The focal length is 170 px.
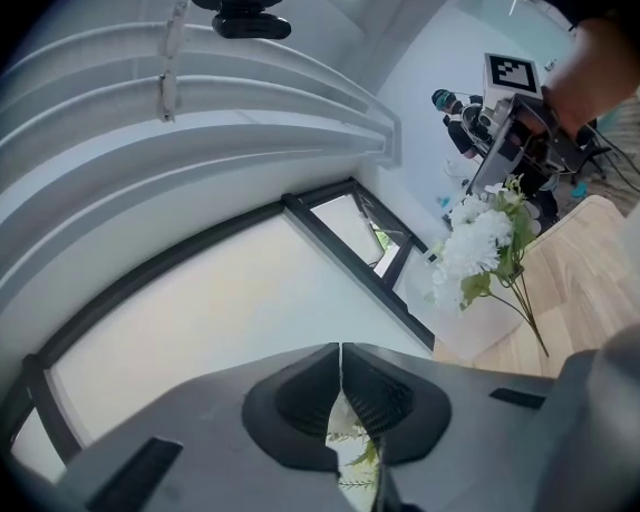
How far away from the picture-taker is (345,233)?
53.58 inches

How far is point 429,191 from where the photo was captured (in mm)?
1912

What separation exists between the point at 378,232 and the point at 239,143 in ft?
4.644

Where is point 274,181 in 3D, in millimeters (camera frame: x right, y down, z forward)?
(-245, -400, 859)

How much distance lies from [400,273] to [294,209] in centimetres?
86.6

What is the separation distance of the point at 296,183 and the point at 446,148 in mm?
1943

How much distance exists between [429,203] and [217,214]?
2.383 m

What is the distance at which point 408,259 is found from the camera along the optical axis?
4.338 feet

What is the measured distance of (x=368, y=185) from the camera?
5.081ft

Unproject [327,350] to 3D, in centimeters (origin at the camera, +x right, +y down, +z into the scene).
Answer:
(0.3, 5.5, 8.9)

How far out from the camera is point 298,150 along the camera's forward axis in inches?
39.59

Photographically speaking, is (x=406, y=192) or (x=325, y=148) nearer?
(x=325, y=148)

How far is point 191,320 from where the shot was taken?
0.557 m

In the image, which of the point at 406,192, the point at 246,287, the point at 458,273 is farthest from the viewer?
the point at 406,192

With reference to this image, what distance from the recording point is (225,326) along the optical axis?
23.83 inches

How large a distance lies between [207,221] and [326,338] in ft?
2.515

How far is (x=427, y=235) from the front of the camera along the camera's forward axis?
4.595 feet

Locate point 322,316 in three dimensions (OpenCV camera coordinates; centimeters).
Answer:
(1.1, 29.7, 80.0)

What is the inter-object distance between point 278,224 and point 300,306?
0.505 m

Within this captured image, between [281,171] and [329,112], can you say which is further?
[329,112]

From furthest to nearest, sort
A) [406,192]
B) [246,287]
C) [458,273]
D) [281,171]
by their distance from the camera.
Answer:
[406,192]
[281,171]
[246,287]
[458,273]

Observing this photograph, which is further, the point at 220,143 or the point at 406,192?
the point at 406,192

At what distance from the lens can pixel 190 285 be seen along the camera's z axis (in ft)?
2.043
